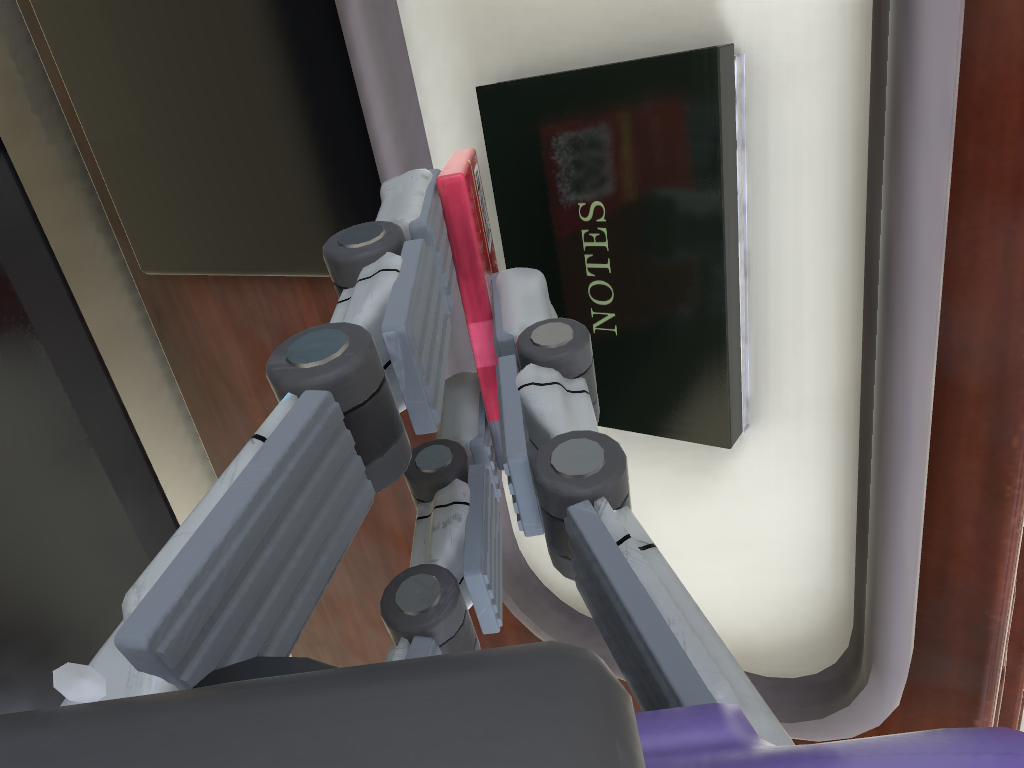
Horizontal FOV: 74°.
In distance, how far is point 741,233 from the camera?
7.20 inches

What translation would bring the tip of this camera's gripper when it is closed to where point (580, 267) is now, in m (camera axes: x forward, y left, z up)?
(0.045, -0.026, 0.027)

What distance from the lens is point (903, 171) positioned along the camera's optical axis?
146mm

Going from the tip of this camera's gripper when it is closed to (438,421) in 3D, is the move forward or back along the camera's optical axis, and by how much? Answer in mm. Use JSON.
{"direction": "back", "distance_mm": 49}

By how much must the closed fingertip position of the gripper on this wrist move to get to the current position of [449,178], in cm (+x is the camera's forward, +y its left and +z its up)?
(-1.8, 0.7, 3.4)

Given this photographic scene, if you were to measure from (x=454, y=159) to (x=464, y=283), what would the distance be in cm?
3.6

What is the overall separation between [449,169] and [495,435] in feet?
0.199

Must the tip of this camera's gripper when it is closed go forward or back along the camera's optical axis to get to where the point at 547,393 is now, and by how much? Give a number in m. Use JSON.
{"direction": "back", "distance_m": 0.032}

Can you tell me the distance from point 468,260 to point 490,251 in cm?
3.3

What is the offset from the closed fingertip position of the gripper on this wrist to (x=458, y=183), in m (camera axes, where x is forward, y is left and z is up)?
(-0.018, 0.005, 0.033)

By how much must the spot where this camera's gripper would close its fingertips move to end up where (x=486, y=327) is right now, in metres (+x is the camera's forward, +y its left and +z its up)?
(-0.005, 0.000, 0.005)

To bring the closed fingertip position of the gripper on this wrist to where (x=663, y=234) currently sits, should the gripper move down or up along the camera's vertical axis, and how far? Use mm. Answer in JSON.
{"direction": "up", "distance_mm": 32}

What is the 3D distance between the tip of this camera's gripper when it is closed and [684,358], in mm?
67

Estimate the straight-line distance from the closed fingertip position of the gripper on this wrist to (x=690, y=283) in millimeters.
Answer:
63

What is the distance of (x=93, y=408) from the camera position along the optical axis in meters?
0.276

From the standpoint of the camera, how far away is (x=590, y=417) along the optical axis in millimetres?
122

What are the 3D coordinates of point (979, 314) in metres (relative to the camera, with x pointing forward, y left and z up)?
(0.169, -0.116, 0.017)

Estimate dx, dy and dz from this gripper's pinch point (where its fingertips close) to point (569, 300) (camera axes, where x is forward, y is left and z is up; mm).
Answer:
(52, -23, 18)

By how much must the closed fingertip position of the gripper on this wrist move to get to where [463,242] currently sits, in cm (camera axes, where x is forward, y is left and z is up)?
(-1.3, 0.4, 2.2)

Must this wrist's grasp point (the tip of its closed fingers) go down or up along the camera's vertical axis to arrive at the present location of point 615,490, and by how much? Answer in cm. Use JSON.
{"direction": "down", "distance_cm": 2.3}
